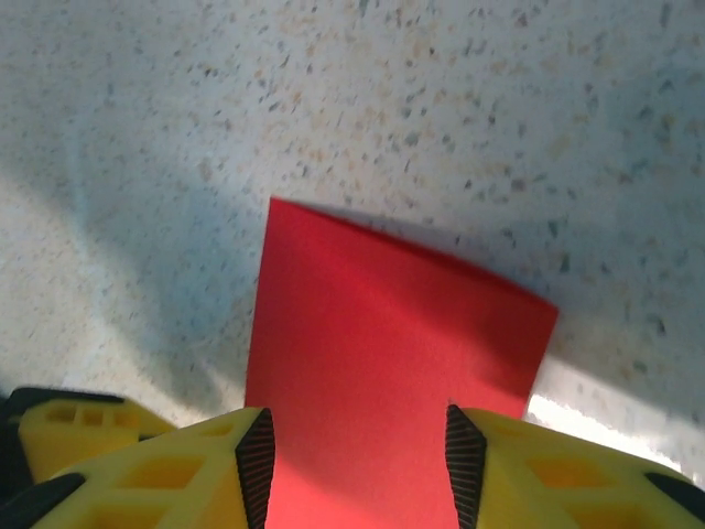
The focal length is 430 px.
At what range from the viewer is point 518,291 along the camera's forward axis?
0.343 feet

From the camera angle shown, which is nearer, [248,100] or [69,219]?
[248,100]

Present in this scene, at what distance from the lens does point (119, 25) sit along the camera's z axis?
16.4cm

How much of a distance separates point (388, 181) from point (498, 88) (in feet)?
0.117

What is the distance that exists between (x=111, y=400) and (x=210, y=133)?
0.393ft

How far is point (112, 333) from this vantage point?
0.235 m

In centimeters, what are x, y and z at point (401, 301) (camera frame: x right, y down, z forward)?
(1.3, 0.9, 12.1)

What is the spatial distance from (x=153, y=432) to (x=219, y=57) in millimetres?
145

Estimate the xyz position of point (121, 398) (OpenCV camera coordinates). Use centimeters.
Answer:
(-10.0, 5.6, 18.4)

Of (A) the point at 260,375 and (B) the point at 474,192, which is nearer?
(B) the point at 474,192

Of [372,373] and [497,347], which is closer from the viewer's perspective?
[497,347]

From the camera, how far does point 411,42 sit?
0.341ft

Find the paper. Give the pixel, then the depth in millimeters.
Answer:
[386,353], 128 millimeters

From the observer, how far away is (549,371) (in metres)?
0.106

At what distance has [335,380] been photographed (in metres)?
0.143

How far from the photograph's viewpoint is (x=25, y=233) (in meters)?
0.267

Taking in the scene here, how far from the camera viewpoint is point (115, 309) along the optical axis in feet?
0.743

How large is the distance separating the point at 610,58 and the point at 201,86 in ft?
0.406
